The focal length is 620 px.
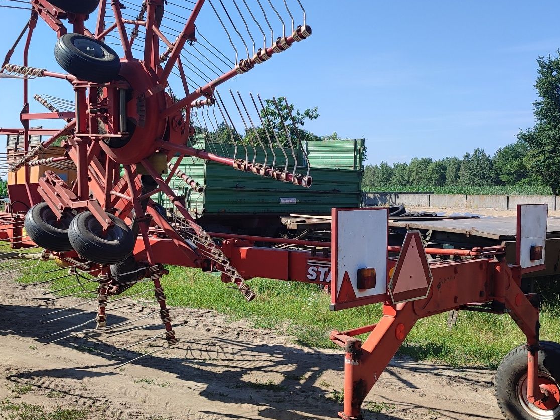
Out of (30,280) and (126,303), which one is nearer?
(126,303)

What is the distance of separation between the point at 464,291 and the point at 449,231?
16.5ft

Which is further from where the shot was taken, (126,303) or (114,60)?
(126,303)

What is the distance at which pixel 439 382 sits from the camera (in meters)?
6.06

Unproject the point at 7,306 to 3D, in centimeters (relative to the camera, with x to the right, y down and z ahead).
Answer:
(-415, 147, 925)

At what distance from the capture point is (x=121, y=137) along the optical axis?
5.18 m

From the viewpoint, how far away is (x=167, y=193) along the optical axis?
5.32 meters

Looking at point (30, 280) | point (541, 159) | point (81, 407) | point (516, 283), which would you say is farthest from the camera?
point (541, 159)

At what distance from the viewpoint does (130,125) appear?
5236 mm

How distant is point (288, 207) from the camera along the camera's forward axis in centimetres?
1466

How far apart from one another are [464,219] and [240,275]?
7.67m

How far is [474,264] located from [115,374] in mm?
3731

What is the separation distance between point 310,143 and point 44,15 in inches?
469

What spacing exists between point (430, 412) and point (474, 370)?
1.41m

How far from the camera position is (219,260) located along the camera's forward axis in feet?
16.0

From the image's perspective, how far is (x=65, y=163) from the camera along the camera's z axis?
6.11 m

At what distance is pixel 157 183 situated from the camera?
5.42 metres

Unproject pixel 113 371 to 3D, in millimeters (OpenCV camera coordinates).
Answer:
(-1675, 1618, 6152)

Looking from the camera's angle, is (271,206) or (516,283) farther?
(271,206)

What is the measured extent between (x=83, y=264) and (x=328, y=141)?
38.6 feet

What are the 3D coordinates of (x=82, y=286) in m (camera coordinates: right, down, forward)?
(-1.83, 0.71, 5.65)

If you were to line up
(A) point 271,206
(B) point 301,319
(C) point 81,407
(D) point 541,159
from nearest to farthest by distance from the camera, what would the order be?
(C) point 81,407
(B) point 301,319
(A) point 271,206
(D) point 541,159

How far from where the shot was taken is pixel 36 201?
252 inches
